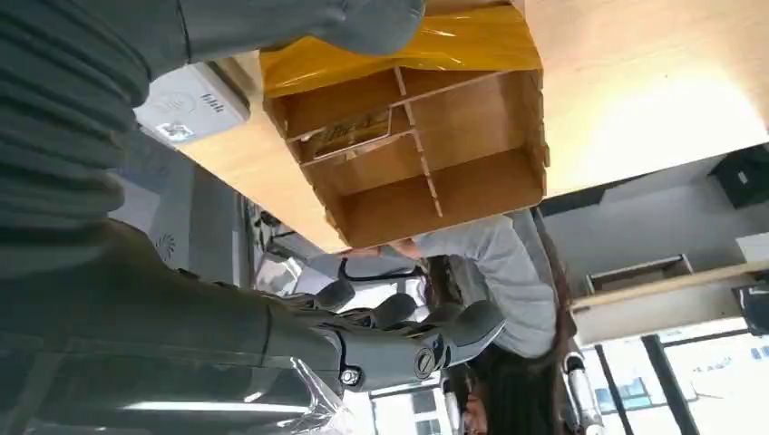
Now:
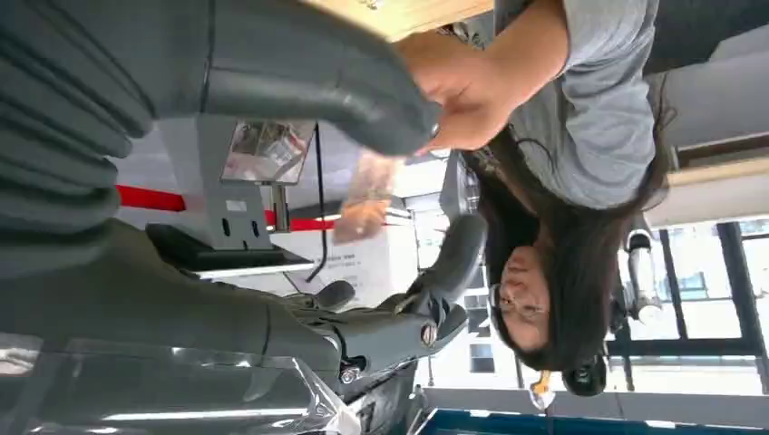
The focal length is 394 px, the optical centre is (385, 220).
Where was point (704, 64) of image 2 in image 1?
[597, 207]
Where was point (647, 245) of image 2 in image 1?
[581, 366]
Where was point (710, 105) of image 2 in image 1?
[610, 237]
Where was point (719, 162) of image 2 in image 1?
[626, 286]
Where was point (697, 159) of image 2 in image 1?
[609, 283]
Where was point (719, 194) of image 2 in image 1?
[633, 311]
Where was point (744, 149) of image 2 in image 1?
[642, 275]
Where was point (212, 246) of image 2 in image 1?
hidden
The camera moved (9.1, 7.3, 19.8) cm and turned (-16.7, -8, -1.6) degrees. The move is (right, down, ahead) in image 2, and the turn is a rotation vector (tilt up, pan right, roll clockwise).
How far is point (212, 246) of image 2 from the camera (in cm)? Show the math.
Match in image 1: hidden, so can't triangulate
Depth by eye ≈ 92.1 cm
